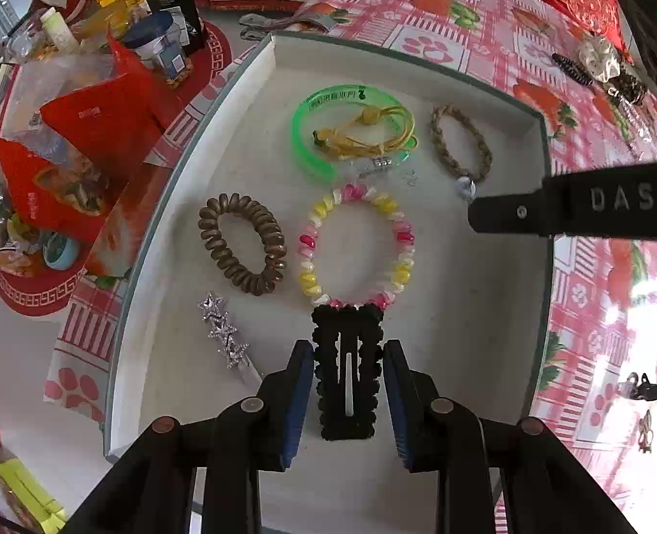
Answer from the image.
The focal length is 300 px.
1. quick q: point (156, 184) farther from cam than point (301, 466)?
Yes.
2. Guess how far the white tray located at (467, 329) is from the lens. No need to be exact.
15 centimeters.
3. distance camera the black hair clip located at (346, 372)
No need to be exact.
12 centimeters.
